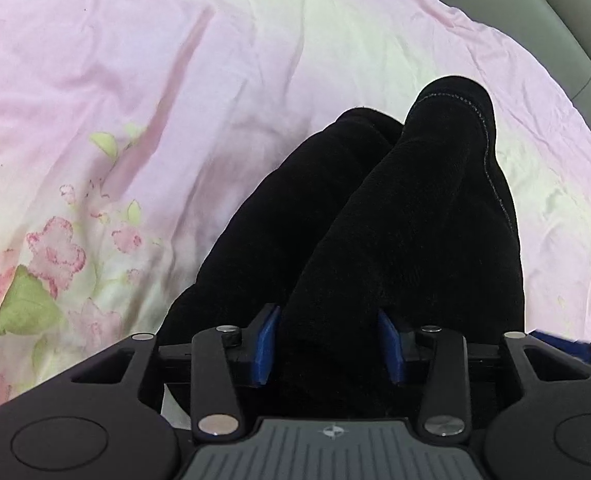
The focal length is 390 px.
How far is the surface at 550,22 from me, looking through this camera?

It's about 87.5 centimeters away.

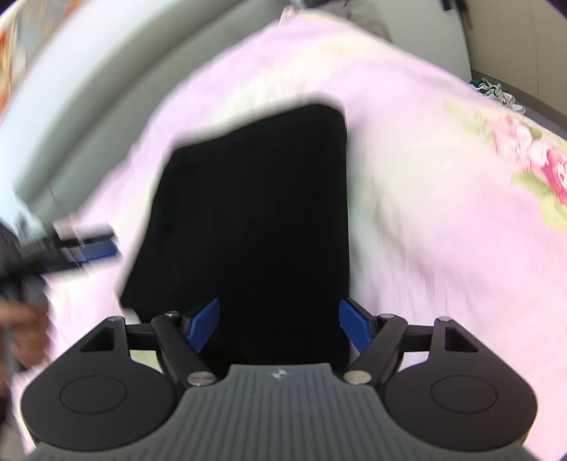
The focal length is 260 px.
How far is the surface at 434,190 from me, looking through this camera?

It's about 21.4 centimeters away.

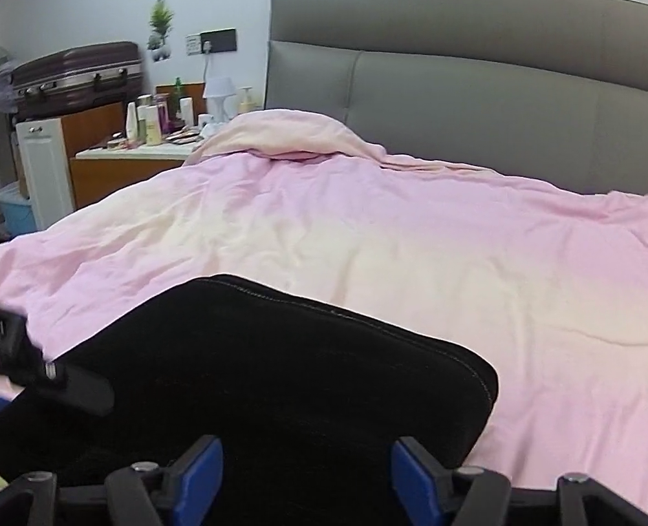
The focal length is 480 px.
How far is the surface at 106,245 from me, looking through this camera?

It's about 64.8 centimeters away.

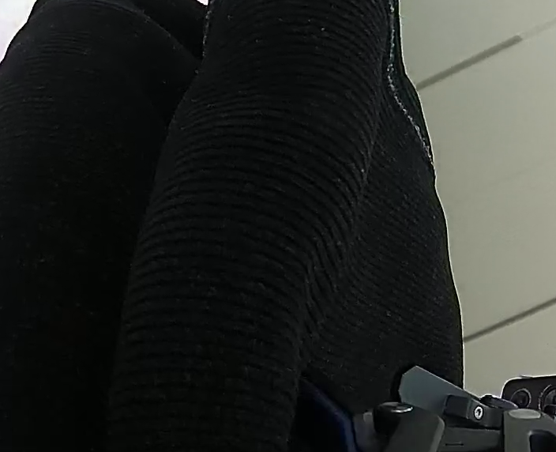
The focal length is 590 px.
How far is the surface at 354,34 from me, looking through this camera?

It's about 12.1 centimeters away.

